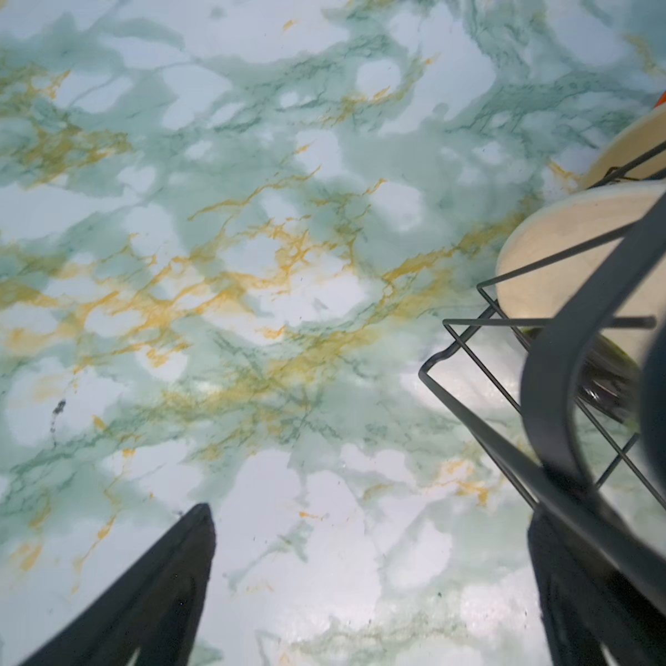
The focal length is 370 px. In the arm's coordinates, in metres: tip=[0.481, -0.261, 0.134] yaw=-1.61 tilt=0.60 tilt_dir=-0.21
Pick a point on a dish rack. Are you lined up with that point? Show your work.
Dish rack: pixel (555, 484)
Going straight down, the gripper lands at: (339, 434)
Gap right in the picture ≈ 0.036 m
Gap up in the picture ≈ 0.014 m, after correcting for the viewing angle (in raw pixels, the point is below the landing spot)
Picture right, in the arm's axes = (cos(yaw), sin(yaw)) = (cos(-1.61), sin(-1.61)) = (-0.039, -0.999)
Picture up, in the arm's axes = (-sin(yaw), cos(yaw)) = (0.999, -0.039)
Move = gap right × picture right + gap up × picture up = 0.036 × (-0.039, -0.999) + 0.014 × (0.999, -0.039) = (0.013, -0.037) m
New position = tip + move = (0.481, -0.261) + (0.013, -0.037) = (0.494, -0.298) m
Distance to move = √(0.013² + (-0.037)²) = 0.039 m
Lined up (within 0.02 m)? 0.039 ≥ 0.02, so no
